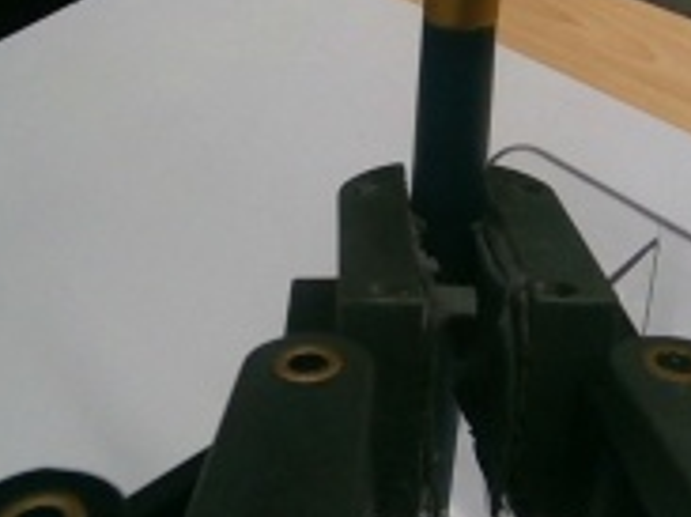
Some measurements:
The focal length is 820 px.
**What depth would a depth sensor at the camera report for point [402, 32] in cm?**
It's roughly 42.5 cm from the lens.

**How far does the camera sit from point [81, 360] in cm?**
Approximately 31.7 cm.

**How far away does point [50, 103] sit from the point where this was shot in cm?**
43.1 cm or so.

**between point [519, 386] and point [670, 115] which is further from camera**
Point [670, 115] is more distant.

